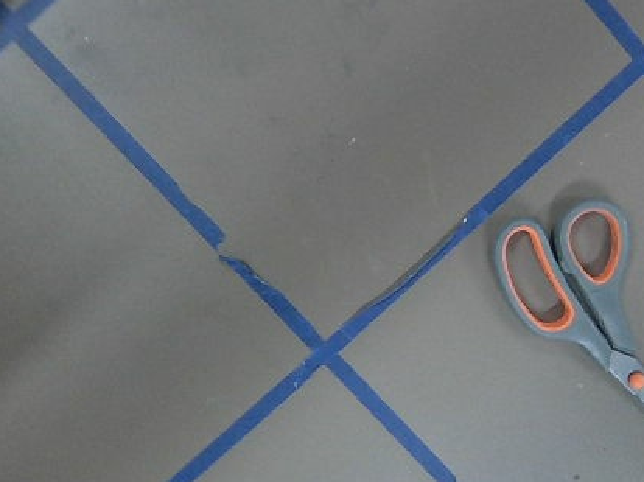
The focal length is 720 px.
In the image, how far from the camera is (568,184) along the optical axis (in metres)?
0.393

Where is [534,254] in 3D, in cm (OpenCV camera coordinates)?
(11.9, 0.7, 39.7)

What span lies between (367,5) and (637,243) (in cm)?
19.9

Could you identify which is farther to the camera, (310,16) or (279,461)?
(279,461)

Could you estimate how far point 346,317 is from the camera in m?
0.402

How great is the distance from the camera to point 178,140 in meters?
0.389

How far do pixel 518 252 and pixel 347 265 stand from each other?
0.096 metres

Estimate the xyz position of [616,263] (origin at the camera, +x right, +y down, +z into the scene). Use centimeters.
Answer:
(16.3, 1.3, 39.0)

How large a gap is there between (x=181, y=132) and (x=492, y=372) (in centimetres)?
21.7

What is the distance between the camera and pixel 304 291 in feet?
1.313

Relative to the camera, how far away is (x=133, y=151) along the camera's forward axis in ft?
1.281

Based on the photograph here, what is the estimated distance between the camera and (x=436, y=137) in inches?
15.33

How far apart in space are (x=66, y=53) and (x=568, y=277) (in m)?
0.296

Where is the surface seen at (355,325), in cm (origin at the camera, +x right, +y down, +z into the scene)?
(1.9, 4.7, 40.3)

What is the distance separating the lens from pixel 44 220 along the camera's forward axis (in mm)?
395

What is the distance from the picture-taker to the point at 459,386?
0.407 m

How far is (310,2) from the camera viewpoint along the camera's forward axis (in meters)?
0.380

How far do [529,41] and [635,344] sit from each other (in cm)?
18.0

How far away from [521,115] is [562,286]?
0.317ft
